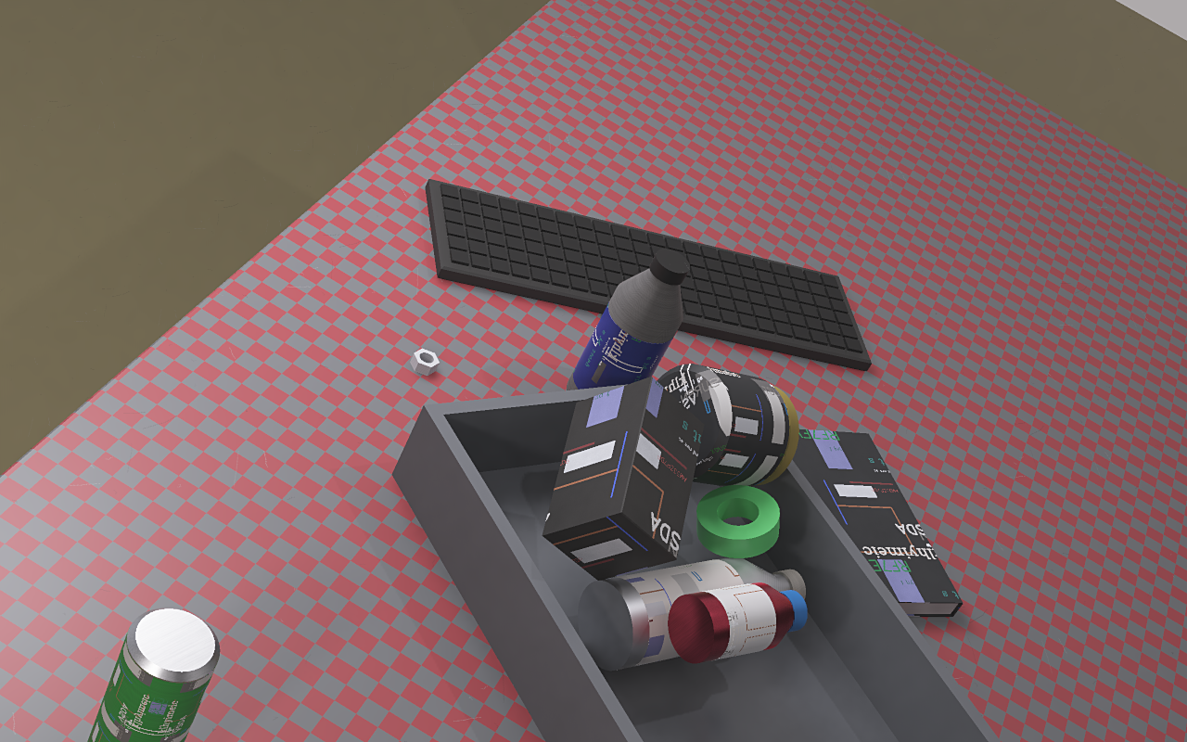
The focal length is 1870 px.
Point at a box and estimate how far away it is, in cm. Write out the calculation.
Position in the image: (624, 480)
Edge pixels: (602, 579), (644, 378)
Apparent span = sqrt((644 - 602)**2 + (579 - 378)**2) = 205 px
Actual span ~ 14.7 cm
Distance = focal length * actual span / apparent span = 1870 * 14.7 / 205 = 134.1 cm
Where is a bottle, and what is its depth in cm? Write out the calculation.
Position in the image: (733, 620)
Edge pixels: (731, 586), (744, 654)
Apparent span = sqrt((744 - 731)**2 + (654 - 586)**2) = 69 px
Actual span ~ 4.8 cm
Distance = focal length * actual span / apparent span = 1870 * 4.8 / 69 = 130.1 cm
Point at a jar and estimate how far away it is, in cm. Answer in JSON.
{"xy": [736, 424], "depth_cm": 139.6}
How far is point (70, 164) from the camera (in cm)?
303.4
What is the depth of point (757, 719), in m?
1.379
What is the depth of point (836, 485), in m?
1.603
